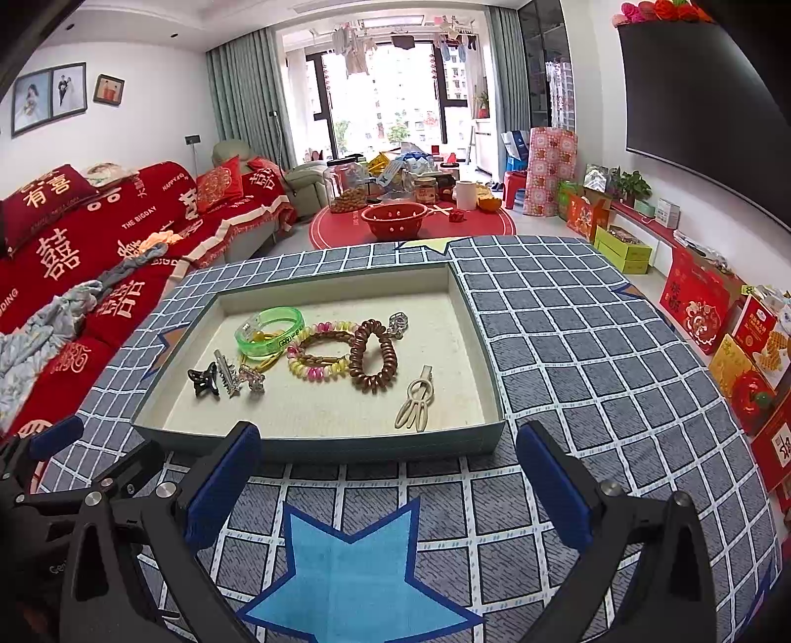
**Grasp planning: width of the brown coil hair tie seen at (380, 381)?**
around 3.7 cm

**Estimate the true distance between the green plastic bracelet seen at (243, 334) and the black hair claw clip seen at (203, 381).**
around 6.9 cm

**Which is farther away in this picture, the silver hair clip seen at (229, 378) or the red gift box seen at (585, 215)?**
the red gift box

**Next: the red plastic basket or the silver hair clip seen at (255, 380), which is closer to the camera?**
the silver hair clip

